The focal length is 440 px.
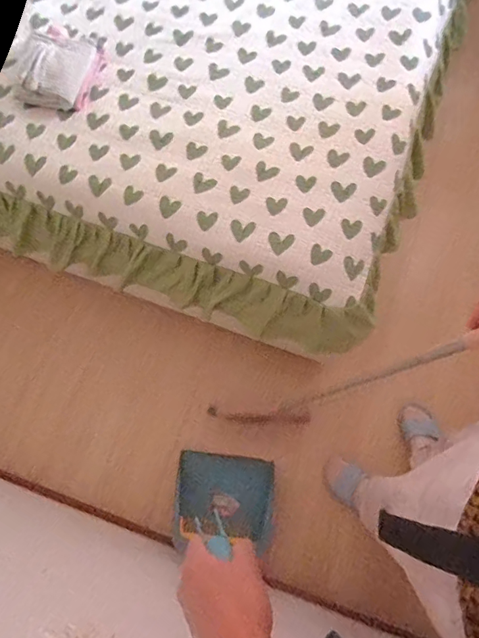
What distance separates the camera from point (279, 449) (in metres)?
1.264

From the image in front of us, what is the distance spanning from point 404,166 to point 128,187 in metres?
0.614

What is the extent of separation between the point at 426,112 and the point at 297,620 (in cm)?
127.8

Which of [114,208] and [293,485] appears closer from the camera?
[114,208]

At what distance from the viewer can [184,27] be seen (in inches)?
42.02

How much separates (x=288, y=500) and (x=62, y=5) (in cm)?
142.8

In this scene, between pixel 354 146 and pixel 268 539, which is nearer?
pixel 354 146

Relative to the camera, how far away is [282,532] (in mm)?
1172

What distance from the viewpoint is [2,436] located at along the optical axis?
1227 millimetres

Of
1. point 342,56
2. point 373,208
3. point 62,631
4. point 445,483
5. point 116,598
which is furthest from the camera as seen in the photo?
point 342,56

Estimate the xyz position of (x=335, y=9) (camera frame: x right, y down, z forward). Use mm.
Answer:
(238, -766, 1080)

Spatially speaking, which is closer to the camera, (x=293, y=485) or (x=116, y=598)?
(x=116, y=598)

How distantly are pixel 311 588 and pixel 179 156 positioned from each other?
1111 mm

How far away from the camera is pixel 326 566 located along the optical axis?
44.81 inches

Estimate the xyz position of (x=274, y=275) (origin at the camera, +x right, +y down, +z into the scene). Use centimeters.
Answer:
(7.5, -9.2, 93.4)

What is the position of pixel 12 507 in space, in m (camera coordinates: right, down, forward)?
(-0.522, 0.434, 1.005)

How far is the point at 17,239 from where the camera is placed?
1115mm

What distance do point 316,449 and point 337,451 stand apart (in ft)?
0.188

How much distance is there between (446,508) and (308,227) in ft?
1.987

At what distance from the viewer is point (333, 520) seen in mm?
1193

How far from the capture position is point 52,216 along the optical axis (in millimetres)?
1036

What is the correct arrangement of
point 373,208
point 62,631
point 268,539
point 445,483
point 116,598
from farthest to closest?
1. point 268,539
2. point 373,208
3. point 116,598
4. point 62,631
5. point 445,483

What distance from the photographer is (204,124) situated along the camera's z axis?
3.264ft
